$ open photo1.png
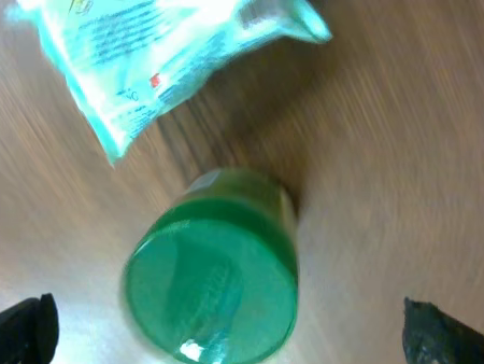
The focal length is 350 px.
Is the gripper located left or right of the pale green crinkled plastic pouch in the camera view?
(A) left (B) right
B
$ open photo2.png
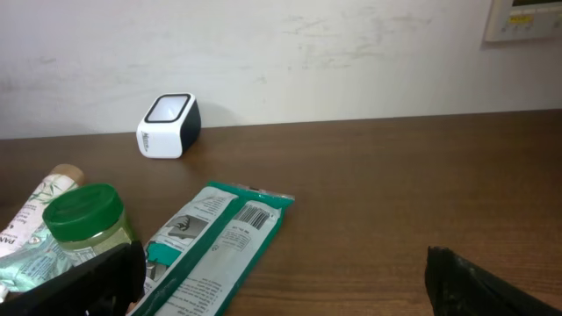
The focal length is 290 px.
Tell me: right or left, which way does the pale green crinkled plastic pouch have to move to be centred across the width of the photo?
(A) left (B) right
B
